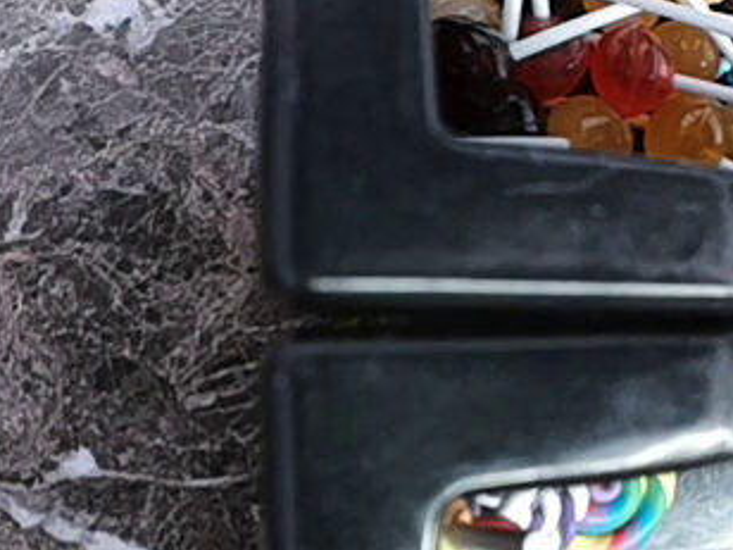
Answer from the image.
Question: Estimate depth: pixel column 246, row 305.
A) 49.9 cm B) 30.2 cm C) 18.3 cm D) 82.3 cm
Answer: C

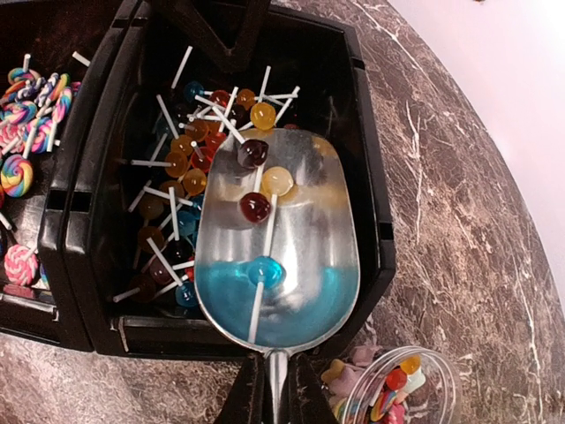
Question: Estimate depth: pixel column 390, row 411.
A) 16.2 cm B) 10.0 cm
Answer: A

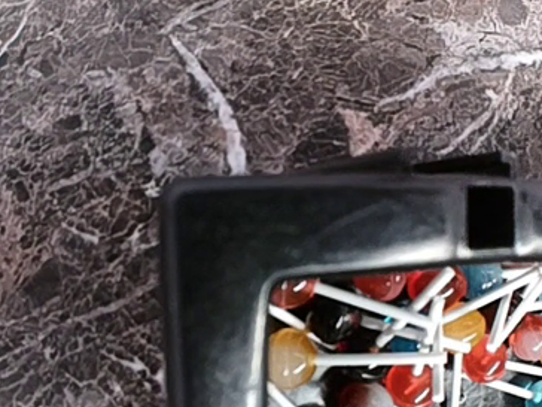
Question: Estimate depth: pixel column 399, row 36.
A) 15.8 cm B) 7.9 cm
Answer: A

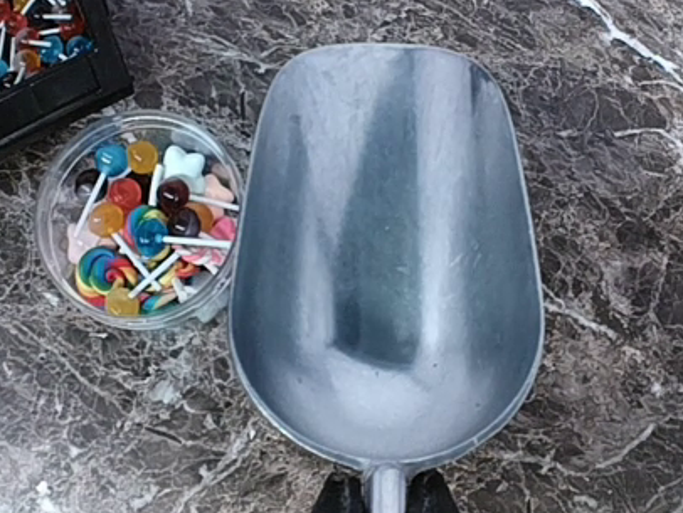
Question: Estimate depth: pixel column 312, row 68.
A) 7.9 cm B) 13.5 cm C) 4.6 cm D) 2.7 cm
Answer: B

